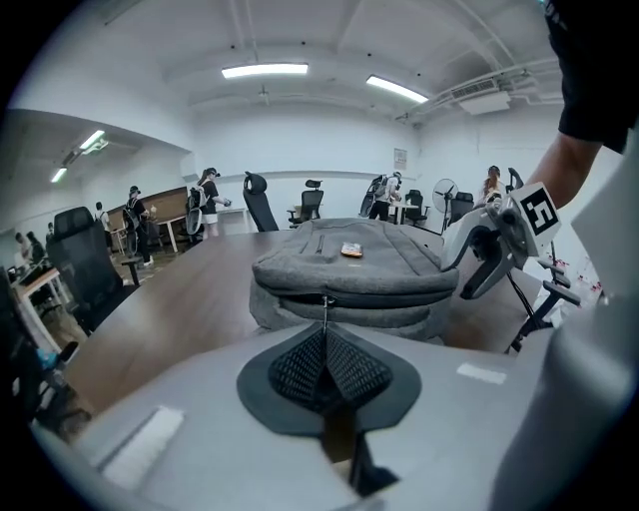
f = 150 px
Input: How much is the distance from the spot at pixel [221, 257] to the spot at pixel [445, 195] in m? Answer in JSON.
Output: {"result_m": 4.07}
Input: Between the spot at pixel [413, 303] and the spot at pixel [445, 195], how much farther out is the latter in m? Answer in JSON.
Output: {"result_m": 2.59}
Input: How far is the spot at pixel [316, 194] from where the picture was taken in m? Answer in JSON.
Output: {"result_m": 2.62}
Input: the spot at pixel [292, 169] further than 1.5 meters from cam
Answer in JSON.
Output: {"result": true}
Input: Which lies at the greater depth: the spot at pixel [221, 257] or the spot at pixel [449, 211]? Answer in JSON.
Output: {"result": "spot at pixel [449, 211]"}
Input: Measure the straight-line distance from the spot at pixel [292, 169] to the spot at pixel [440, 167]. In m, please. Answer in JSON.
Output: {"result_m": 3.66}
